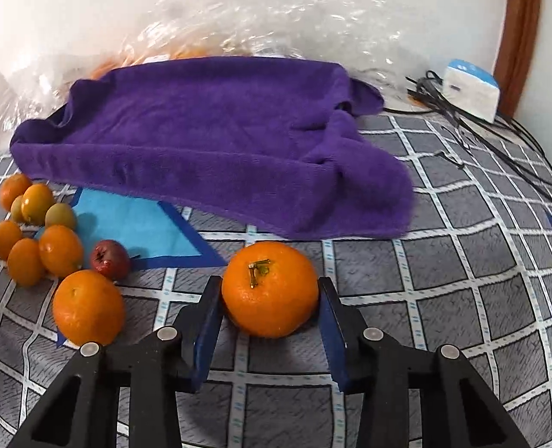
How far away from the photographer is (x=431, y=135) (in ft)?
0.693

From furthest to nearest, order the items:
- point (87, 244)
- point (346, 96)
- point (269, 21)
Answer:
point (269, 21), point (346, 96), point (87, 244)

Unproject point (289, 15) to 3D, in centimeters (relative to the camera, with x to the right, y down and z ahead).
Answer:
(2.1, -30.1, 29.6)

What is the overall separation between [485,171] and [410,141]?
0.277ft

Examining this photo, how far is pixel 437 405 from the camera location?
0.161 feet

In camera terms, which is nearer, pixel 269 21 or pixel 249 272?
pixel 249 272

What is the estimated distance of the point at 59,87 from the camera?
0.264 meters

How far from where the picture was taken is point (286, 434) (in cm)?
8.2

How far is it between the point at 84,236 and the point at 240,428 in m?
0.153

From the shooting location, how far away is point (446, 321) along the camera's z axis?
10.9cm

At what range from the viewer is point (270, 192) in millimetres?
139

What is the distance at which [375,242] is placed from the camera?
0.145 meters

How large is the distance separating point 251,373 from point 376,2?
1.523 ft

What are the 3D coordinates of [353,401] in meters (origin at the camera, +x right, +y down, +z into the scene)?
(0.034, 0.077, 0.092)

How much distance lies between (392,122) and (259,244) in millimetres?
201

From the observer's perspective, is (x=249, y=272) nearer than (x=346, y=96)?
Yes

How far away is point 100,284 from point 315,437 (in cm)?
11.6

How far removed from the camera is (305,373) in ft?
0.332

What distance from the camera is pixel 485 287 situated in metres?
0.116

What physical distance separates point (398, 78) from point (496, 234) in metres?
0.273

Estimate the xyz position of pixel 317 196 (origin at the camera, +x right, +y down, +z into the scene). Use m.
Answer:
(0.021, -0.014, 0.134)

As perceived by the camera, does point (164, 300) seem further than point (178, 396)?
Yes

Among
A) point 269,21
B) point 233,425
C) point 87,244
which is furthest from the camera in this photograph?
point 269,21
